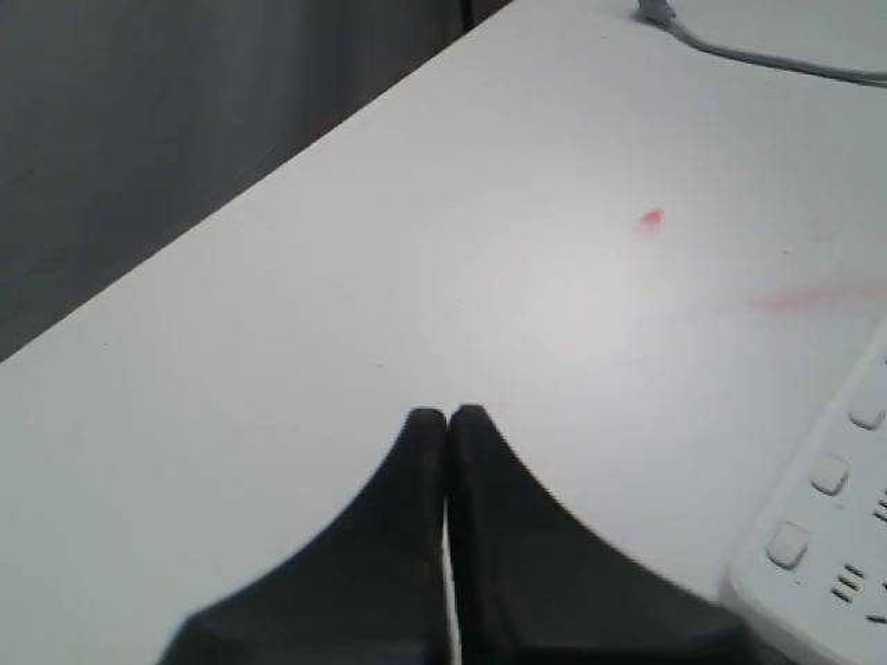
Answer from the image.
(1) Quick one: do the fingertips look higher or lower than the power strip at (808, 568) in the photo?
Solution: Higher.
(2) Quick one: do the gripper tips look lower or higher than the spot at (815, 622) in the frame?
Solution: Higher.
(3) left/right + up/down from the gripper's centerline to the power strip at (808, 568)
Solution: 153 millimeters right, 135 millimeters down.
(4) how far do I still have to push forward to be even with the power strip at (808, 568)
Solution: 132 millimeters.
